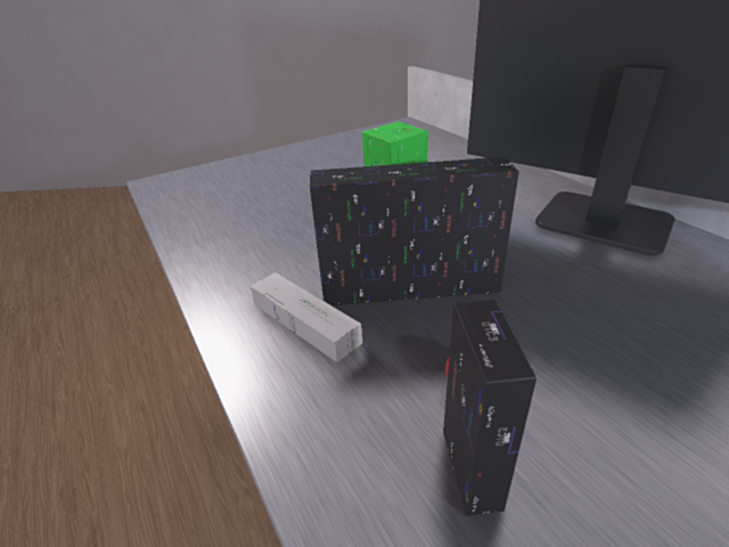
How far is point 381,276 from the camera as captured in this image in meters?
0.683

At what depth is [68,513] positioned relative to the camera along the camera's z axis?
1372 millimetres

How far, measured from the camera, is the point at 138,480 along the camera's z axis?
1.450m

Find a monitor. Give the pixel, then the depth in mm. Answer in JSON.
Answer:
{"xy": [606, 106], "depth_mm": 781}

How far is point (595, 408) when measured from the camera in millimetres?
531

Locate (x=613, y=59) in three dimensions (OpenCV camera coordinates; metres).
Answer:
(0.402, -0.345, 0.743)

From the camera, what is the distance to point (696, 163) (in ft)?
2.446

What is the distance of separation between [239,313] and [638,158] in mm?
704

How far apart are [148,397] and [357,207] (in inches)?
58.15

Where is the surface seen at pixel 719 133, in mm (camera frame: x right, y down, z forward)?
(547, -215, 710)

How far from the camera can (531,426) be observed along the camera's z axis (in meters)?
0.515

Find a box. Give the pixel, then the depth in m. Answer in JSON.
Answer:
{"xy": [485, 405], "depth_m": 0.345}

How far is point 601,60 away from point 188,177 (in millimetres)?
935

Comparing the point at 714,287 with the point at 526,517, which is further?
the point at 714,287

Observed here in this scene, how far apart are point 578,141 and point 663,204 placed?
0.226 metres

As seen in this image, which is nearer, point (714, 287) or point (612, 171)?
point (714, 287)

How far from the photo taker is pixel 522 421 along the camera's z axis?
36.1 cm

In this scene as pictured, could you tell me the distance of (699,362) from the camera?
0.581m

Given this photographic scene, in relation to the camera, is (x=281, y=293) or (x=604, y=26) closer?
(x=281, y=293)
